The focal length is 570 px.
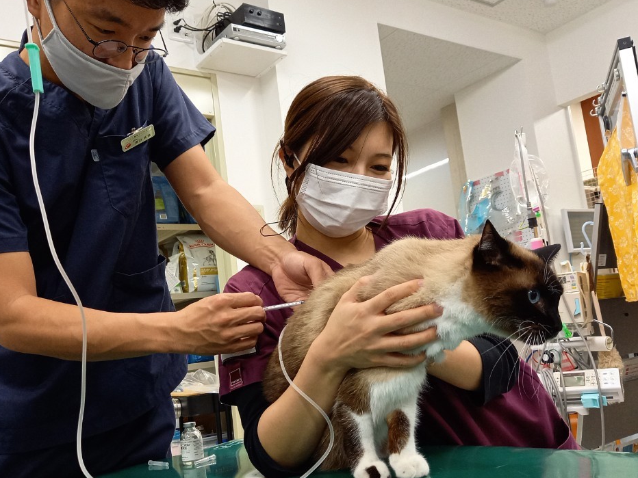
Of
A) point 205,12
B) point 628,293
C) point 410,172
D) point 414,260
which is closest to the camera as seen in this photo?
point 414,260

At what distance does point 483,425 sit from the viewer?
1.33m

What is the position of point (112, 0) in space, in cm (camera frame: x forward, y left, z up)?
(101, 37, 42)

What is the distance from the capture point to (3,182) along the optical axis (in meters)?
1.13

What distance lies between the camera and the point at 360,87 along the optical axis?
142 cm

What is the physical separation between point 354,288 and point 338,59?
3.25 metres

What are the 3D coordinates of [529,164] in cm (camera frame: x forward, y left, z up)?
(384, -140, 49)

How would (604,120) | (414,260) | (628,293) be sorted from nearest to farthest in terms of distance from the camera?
(414,260)
(628,293)
(604,120)

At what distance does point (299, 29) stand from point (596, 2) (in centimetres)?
288

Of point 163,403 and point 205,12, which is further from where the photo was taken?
point 205,12

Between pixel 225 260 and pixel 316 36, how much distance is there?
68.3 inches

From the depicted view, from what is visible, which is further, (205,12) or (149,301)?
(205,12)

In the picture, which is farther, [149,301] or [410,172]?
[410,172]

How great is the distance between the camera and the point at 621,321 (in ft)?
10.0

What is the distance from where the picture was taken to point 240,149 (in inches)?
145

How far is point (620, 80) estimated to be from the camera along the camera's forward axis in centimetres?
244

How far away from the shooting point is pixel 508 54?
5.23 m

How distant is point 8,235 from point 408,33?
412 cm

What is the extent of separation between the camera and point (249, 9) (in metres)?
3.36

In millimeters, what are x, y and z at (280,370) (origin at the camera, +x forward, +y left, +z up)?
(1201, 83, -284)

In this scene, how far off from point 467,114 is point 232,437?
13.5 ft

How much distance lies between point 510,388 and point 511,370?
0.20ft

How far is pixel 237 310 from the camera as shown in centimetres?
106
